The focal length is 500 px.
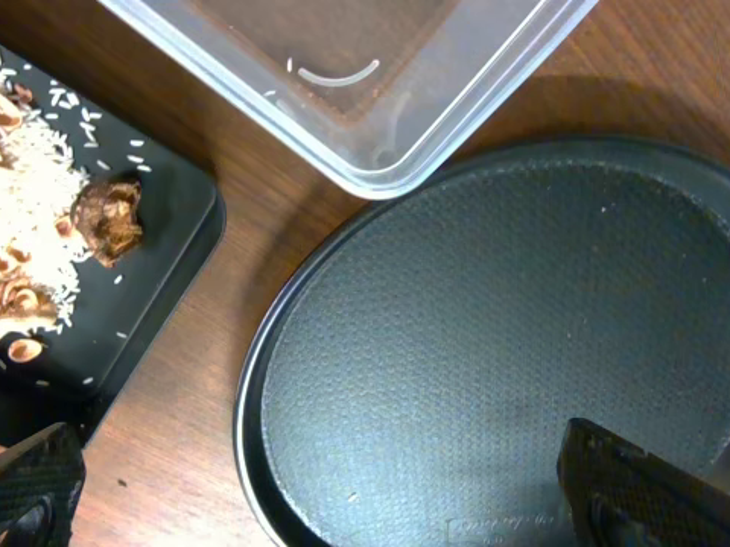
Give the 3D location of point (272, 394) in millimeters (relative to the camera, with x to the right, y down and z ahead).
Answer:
(-57, 75, 302)

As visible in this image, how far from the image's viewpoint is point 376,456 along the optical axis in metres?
0.333

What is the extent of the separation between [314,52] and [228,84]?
0.100m

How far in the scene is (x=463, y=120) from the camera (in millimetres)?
156

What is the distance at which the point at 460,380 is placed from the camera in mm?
318

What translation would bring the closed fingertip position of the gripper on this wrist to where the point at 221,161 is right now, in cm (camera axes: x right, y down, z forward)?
(-6.4, -9.0, 15.0)

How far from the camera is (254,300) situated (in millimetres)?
278

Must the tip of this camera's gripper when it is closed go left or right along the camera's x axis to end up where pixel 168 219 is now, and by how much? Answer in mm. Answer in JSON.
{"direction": "left", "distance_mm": 94}

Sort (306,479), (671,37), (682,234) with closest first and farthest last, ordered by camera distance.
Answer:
(671,37) < (682,234) < (306,479)

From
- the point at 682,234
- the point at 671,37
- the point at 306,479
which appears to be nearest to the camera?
the point at 671,37

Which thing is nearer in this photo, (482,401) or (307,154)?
(307,154)

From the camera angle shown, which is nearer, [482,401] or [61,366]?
[61,366]

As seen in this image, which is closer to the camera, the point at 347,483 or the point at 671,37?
the point at 671,37

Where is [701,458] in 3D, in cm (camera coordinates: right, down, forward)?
(24.4, 13.5, 37.6)

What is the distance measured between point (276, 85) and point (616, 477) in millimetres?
145

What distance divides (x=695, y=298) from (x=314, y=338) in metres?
0.236

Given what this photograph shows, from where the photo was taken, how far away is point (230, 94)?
0.475 ft

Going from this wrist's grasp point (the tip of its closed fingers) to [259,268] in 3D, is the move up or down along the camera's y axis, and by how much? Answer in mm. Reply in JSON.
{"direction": "up", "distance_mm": 37}

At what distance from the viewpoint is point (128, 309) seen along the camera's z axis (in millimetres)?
266

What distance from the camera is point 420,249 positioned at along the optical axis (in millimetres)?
278

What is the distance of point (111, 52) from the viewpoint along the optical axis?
0.715 feet

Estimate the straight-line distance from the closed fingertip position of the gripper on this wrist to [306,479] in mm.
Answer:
263

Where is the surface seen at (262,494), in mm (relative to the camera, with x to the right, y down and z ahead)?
(-67, 145, 317)

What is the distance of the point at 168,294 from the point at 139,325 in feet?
0.093

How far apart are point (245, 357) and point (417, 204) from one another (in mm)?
130

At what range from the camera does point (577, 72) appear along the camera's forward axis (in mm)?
256

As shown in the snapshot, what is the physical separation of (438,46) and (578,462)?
0.199 m
